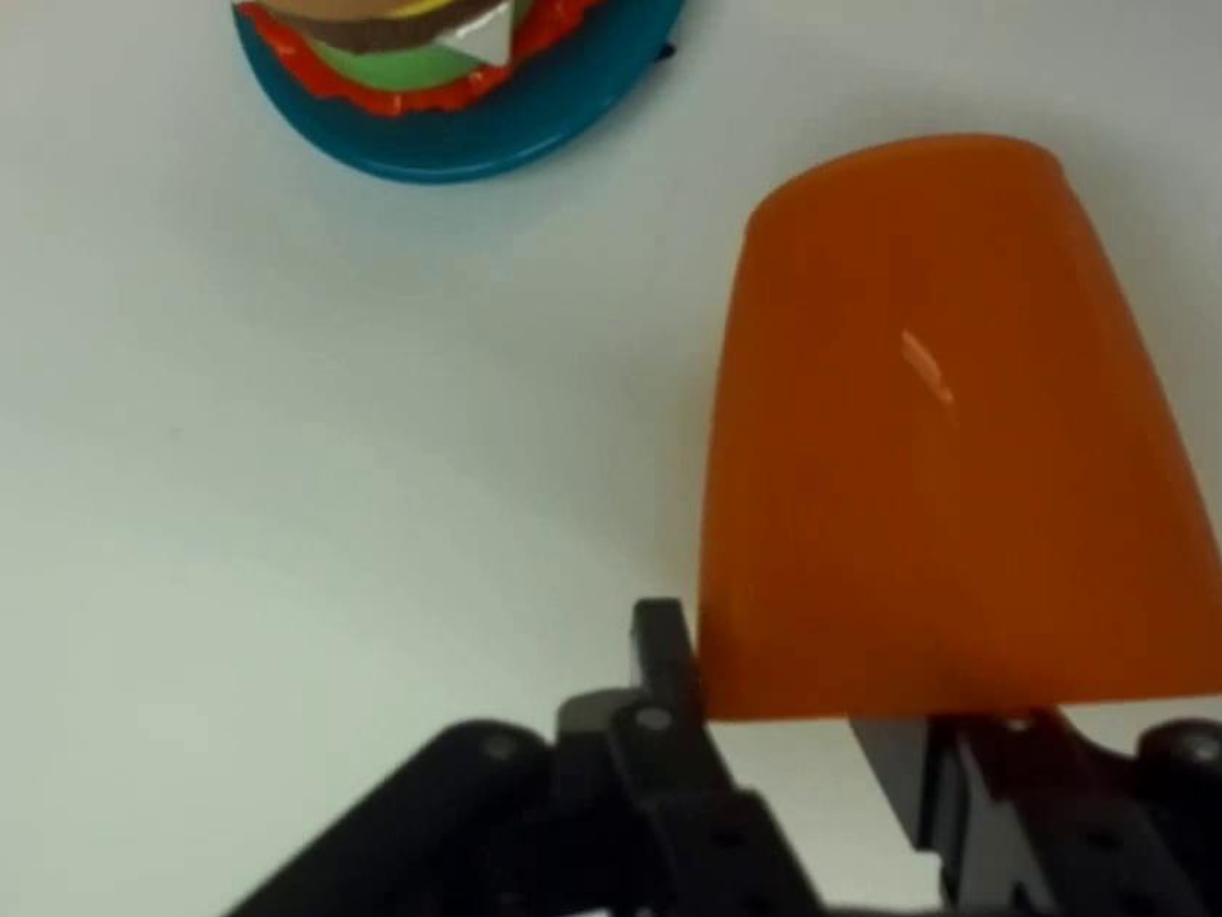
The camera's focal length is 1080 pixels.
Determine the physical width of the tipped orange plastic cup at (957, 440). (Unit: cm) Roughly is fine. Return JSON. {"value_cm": 6}
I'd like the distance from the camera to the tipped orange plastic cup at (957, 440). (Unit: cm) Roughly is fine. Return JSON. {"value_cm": 14}
